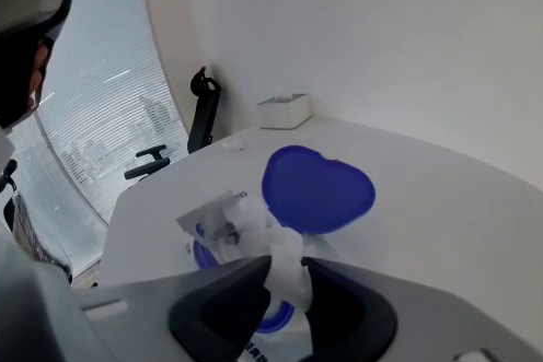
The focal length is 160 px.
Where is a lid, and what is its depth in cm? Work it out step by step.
Pixel: (313, 194)
Endpoints: (264, 174), (363, 214)
Span in pixels = sqrt((363 - 264)^2 + (214 - 174)^2) = 107 px
Actual span: about 9.6 cm
Depth = focal length * actual span / span in pixels = 160 * 9.6 / 107 = 14.4 cm
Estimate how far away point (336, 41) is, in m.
0.30
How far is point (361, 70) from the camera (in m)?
0.30
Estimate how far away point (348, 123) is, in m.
0.40
